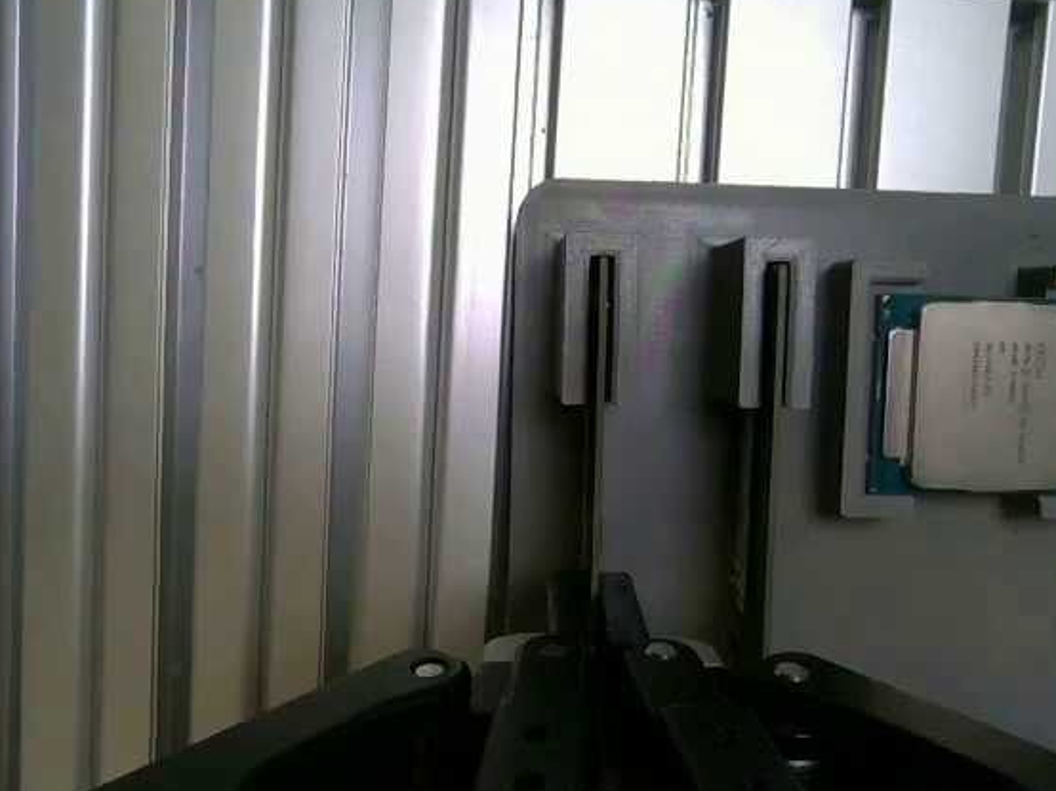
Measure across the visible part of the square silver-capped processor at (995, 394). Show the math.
Physical span: about 4.1 cm
Opposite edges: (990, 490), (1000, 301)
Apparent span = sqrt((1000 - 990)^2 + (490 - 301)^2) = 189 px
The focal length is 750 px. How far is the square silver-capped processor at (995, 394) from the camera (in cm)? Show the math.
Depth = focal length * physical span / apparent span = 750 * 4.1 / 189 = 16.3 cm
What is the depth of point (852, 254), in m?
0.172
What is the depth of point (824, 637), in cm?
17.7
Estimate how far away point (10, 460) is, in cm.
17.6
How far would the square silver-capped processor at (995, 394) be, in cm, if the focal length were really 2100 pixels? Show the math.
Depth = focal length * physical span / apparent span = 2100 * 4.1 / 189 = 45.6 cm
